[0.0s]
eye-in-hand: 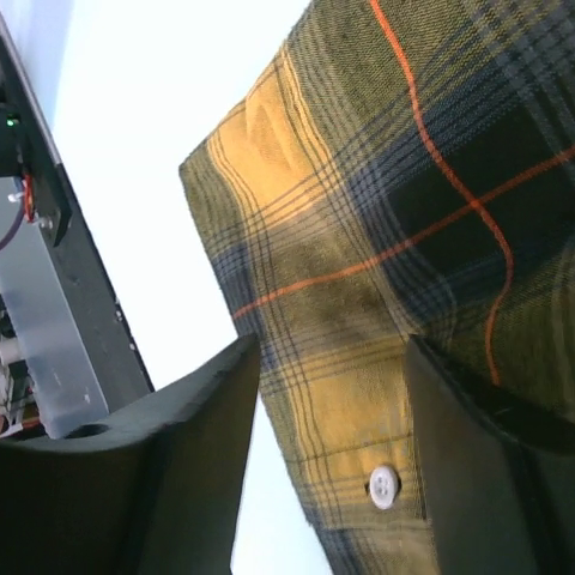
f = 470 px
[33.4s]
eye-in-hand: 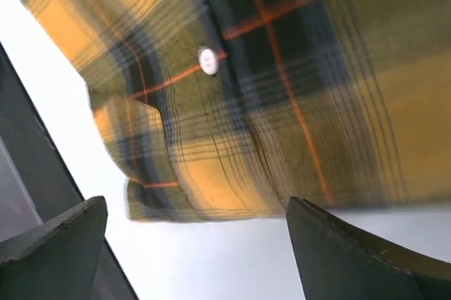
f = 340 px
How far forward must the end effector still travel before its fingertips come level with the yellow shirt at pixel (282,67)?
~2.2 inches
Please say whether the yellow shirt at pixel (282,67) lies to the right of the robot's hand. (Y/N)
Y
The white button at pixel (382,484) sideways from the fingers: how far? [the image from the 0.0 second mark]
0.6 inches right
